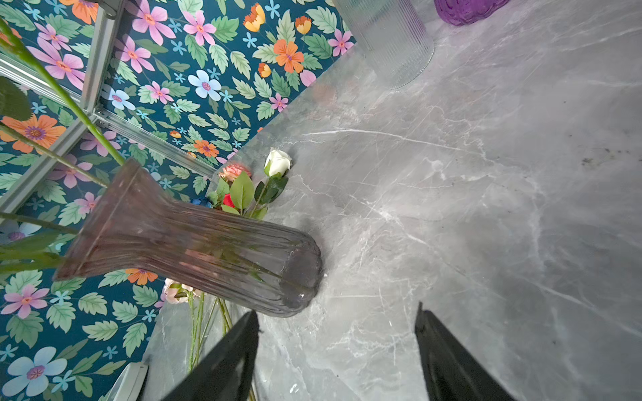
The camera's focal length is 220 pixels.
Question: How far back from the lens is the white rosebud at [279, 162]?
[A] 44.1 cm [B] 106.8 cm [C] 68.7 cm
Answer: [A]

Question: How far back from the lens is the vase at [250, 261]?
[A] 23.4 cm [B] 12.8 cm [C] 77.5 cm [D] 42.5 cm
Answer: [A]

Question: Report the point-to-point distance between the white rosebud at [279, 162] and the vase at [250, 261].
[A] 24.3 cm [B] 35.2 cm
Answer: [A]

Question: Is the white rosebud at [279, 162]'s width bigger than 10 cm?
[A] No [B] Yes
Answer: [A]

